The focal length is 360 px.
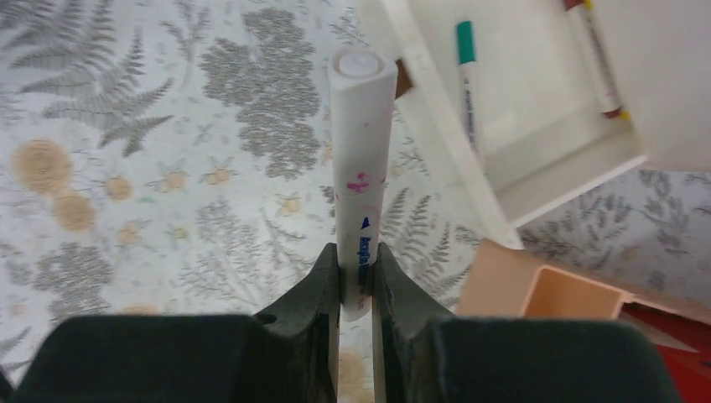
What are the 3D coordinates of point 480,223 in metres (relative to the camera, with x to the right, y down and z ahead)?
(0.081, 0.012, 0.242)

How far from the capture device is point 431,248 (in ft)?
1.020

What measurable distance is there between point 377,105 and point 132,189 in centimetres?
27.9

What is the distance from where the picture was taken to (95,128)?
276 millimetres

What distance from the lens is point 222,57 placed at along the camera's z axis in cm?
27.8

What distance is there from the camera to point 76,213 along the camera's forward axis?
282 millimetres

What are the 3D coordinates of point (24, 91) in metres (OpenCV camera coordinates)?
(-0.250, -0.086, 0.269)

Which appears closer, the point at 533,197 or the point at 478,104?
the point at 533,197

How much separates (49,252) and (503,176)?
1.210 feet

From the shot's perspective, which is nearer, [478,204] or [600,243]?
[478,204]

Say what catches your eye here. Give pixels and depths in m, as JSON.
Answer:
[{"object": "teal-capped marker", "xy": [466, 75], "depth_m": 0.277}, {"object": "white marker", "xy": [360, 168], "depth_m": 0.081}]

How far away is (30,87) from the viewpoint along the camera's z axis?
269 millimetres

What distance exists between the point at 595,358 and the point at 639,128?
0.865 feet

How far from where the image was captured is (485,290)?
10.95 inches

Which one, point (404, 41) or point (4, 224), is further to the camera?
point (4, 224)

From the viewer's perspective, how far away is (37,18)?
10.38 inches

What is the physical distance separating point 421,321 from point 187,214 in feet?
0.867

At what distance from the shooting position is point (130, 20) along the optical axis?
0.883 ft
